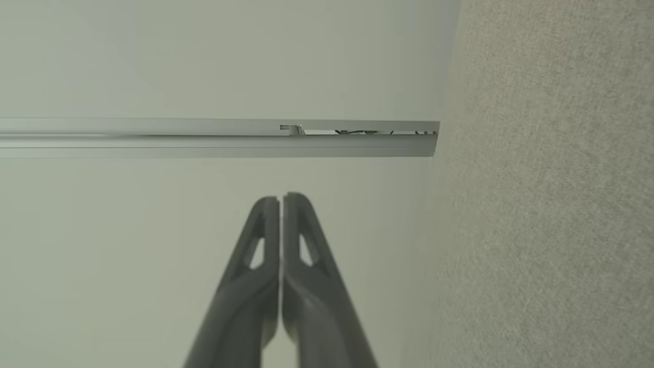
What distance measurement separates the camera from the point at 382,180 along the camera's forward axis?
2.607ft

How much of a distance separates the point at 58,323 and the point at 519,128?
94.6 cm

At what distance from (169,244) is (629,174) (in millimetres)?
754

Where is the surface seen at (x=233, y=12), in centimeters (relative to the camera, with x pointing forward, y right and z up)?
(63.1, -13.7, 24.9)

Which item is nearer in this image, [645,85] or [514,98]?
[645,85]

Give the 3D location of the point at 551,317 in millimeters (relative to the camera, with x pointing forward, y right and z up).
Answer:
(229, 106, -63)

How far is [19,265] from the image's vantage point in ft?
2.622

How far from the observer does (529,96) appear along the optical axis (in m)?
0.253

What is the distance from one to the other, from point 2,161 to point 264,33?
0.499 meters

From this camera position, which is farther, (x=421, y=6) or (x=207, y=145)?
(x=207, y=145)

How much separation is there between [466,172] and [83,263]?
751mm

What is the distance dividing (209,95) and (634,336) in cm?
61.7

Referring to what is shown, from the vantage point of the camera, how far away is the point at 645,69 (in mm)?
175

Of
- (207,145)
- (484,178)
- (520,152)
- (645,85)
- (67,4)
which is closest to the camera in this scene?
(645,85)

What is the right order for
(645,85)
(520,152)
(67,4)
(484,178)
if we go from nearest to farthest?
(645,85)
(520,152)
(484,178)
(67,4)

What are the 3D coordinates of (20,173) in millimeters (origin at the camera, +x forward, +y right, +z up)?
(716, -528, 18)

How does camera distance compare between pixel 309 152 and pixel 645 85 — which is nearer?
pixel 645 85

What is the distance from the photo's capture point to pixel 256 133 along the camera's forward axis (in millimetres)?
725

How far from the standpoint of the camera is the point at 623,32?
186mm

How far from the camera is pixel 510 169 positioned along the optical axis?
271 millimetres

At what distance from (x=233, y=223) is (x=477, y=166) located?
556mm

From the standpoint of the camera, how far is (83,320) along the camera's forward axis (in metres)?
0.866

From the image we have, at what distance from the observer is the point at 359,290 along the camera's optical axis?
0.878 meters
